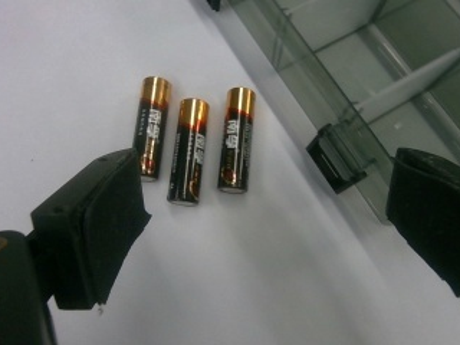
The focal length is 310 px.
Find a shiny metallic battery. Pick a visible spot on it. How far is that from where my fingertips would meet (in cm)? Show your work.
Where the fingertips would meet: at (267, 190), depth ≈ 11.2 cm
Shiny metallic battery: at (233, 177), depth ≈ 14.2 cm
Forward = object depth - fingertip depth = 14.2 - 11.2 = 3.0 cm
Right of the fingertips ≈ -1.3 cm
Down from the fingertips ≈ -0.4 cm
Distance = sqrt(forward^2 + right^2 + down^2) = sqrt(3.0^2 + (-1.3)^2 + (-0.4)^2) = 3.3 cm
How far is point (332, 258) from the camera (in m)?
0.142
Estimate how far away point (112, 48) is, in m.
0.168
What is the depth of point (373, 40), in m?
0.171
